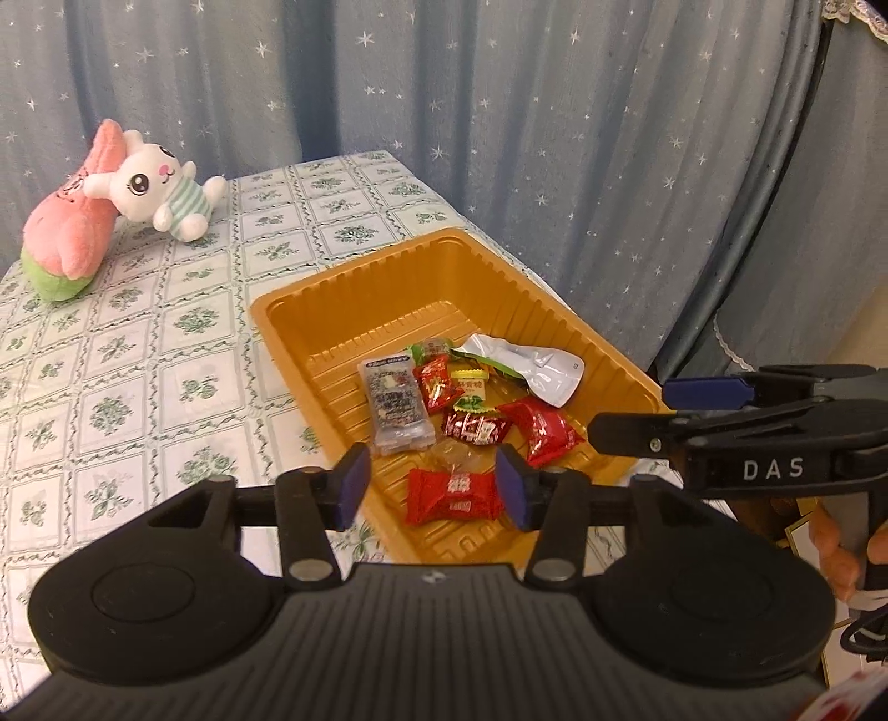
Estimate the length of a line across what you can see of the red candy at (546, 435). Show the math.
Real size ≈ 5.1 cm
Endpoints: (524, 397), (559, 457)
Size in the image = sqrt((559 - 524)^2 + (457 - 397)^2) = 69 px
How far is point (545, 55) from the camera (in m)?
0.620
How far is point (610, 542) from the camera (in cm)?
25.3
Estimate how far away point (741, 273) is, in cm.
91.0
